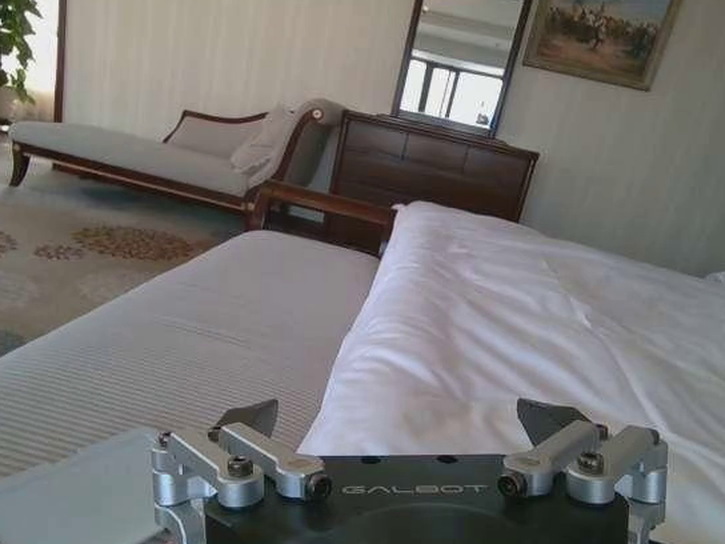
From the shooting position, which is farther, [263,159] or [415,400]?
[263,159]

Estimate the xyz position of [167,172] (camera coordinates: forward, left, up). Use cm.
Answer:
(308.7, 113.4, 57.6)

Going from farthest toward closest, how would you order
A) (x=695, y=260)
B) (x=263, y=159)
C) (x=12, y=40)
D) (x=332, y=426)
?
(x=12, y=40)
(x=695, y=260)
(x=263, y=159)
(x=332, y=426)

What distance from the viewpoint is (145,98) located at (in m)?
3.747

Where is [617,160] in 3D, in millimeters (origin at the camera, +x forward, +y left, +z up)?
(3392, -1655, 720)

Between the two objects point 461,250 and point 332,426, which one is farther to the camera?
point 461,250

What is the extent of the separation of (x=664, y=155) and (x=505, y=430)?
3.533 metres

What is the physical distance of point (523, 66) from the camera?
10.965ft

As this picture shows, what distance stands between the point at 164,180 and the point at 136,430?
108.57 inches

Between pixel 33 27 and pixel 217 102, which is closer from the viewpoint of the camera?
pixel 217 102

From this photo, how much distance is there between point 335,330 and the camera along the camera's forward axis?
1.020 m

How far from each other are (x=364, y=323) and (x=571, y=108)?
312.2 centimetres

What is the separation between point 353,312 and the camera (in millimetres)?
1135

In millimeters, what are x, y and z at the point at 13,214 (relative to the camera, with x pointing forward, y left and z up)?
(2725, 1793, 297)

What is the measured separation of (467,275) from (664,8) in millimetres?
3123

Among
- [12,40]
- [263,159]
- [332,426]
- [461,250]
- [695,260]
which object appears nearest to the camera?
[332,426]

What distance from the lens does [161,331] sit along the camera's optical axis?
0.852 meters

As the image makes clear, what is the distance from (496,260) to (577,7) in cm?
285.1

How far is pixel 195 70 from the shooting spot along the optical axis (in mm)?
3654

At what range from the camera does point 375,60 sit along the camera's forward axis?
3471mm

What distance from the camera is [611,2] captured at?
125.15 inches

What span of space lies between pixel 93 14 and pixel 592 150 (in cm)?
347.7

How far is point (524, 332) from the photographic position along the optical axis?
69.5cm
